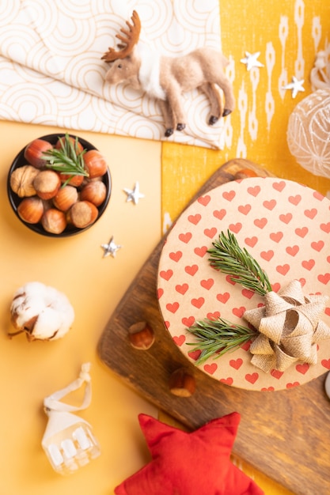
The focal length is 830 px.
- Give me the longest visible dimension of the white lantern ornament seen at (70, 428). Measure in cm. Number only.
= 8.7
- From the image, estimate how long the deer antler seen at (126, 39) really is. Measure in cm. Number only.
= 4.1
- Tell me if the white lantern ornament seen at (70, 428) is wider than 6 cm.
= no
